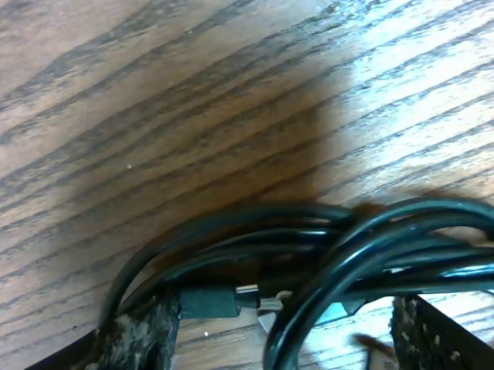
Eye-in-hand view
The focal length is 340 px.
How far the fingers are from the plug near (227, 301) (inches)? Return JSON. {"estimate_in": 0.7}
